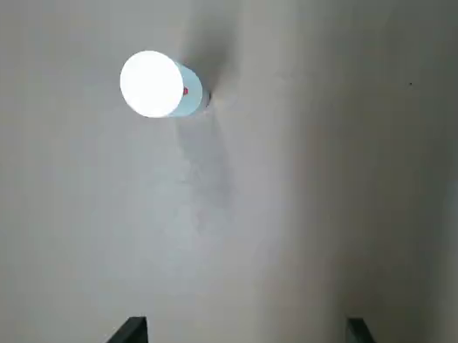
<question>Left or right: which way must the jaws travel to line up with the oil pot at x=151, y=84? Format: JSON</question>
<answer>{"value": "left"}</answer>
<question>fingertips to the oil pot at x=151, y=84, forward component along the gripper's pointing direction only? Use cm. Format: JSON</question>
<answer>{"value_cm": 17.7}</answer>
